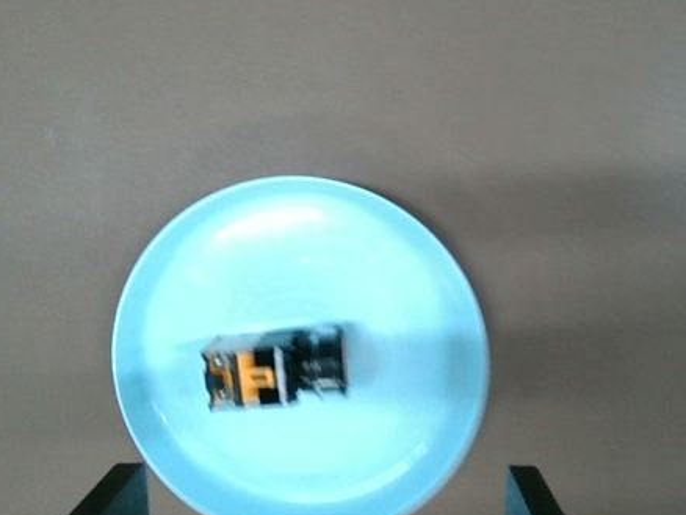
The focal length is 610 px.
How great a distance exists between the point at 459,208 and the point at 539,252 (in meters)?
0.046

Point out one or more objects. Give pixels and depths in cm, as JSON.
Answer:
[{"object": "orange switch", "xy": [276, 370], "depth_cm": 28.1}, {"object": "light blue plate", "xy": [314, 240], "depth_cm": 30.1}]

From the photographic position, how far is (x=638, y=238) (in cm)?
29.5

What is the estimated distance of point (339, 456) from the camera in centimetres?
31.5

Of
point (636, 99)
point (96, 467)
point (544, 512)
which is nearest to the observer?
point (544, 512)

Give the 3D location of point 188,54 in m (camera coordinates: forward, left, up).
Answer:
(0.305, 0.076, 0.101)

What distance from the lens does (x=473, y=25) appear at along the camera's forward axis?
29.2cm

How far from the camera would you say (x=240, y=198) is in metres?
0.297

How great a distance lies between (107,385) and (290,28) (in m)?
0.209

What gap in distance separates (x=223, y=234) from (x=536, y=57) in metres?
0.175

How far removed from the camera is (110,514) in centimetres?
12.9

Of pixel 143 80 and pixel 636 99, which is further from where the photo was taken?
pixel 143 80

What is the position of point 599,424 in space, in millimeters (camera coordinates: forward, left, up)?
(307, -133, -87)

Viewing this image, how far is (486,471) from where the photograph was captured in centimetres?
31.4

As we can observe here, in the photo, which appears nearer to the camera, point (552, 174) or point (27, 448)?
point (552, 174)

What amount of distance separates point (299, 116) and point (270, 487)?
0.193 m

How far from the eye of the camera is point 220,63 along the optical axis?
0.998 ft

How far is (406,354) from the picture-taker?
304 mm
